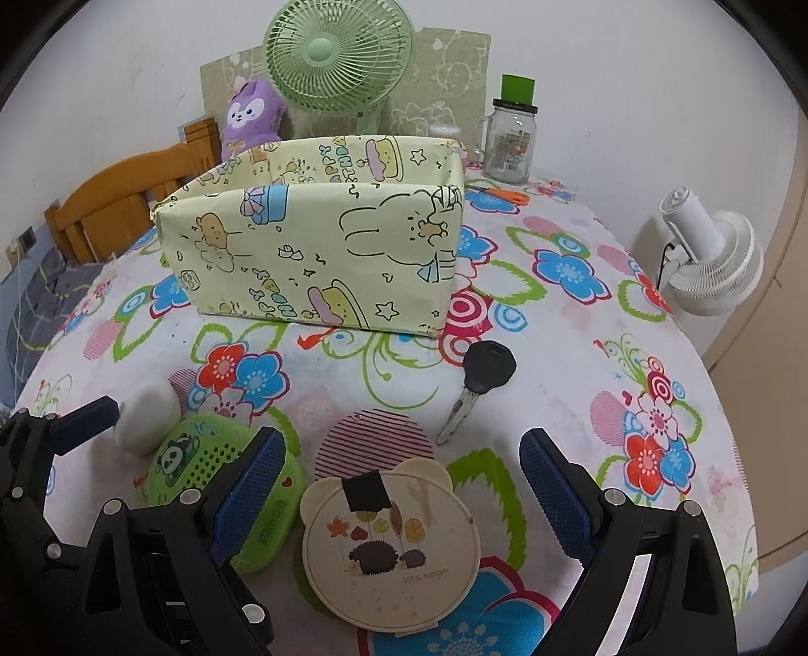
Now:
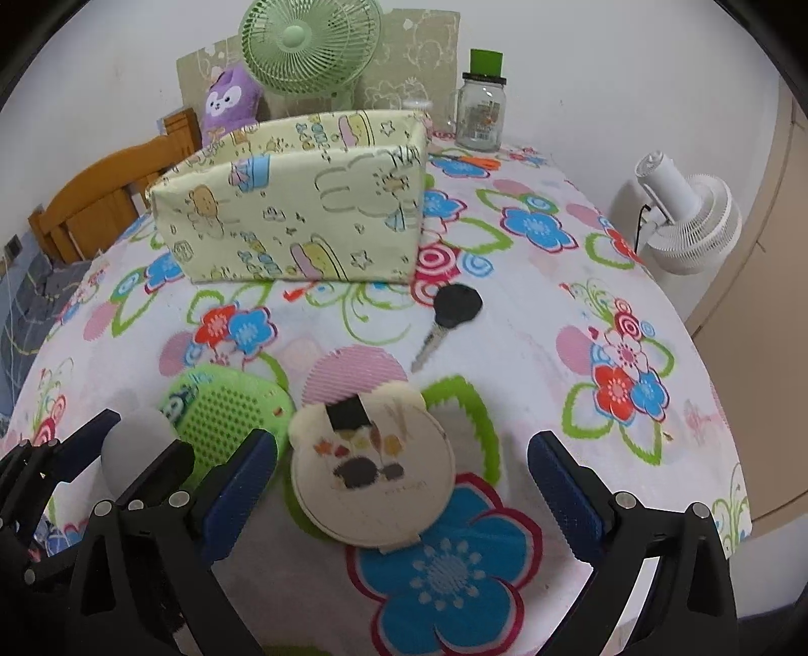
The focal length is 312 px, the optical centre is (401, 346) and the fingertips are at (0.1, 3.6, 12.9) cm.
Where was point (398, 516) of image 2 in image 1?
[416, 604]
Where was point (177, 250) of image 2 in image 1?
[183, 277]
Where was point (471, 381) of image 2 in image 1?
[501, 456]
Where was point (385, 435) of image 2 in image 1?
[407, 519]
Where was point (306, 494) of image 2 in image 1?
[318, 576]
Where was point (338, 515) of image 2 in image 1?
[352, 600]
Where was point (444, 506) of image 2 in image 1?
[465, 591]
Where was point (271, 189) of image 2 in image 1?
[289, 225]
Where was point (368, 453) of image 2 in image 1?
[387, 537]
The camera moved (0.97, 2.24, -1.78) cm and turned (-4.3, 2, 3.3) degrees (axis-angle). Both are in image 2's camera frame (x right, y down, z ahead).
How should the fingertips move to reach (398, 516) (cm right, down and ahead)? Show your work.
Match in image 1: (416, 604)
Lens distortion: too large to triangulate
Depth by eye ≈ 11.5 cm
Right of the camera ≈ -0.1 cm
Down from the camera ≈ 7.1 cm
Offset = (right, down, depth) - fingertips = (-0.1, 7.1, 11.5) - (0.1, 3.6, 12.9) = (-0.2, 3.5, -1.4) cm
If I closed now, would that point be between the fingertips? no
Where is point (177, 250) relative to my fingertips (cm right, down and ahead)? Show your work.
Match in image 1: (183, 277)
Lens distortion: too large to triangulate
Depth by eye ≈ 18.9 cm
Right of the camera ≈ -17.6 cm
Down from the camera ≈ -7.5 cm
Offset = (right, down, depth) - fingertips = (-17.6, -7.5, 18.9) - (0.1, 3.6, 12.9) = (-17.7, -11.1, 6.0) cm
If I closed now, would that point be between the fingertips? no
